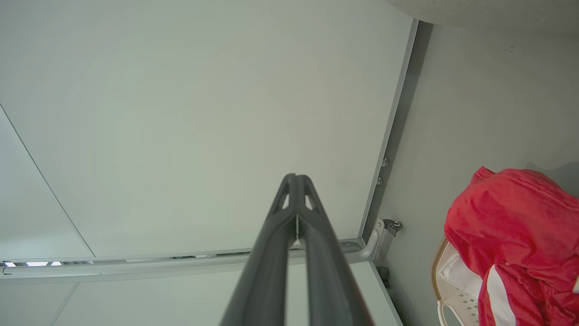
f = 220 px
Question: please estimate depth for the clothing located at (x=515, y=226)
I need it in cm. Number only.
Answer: 31.7

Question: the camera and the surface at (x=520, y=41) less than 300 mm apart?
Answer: Nope

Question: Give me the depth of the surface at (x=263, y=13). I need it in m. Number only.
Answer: 0.574

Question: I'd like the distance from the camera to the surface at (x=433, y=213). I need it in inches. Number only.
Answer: 27.6

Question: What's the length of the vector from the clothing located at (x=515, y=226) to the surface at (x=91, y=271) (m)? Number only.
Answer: 1.349

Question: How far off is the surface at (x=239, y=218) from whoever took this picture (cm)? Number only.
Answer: 94.4

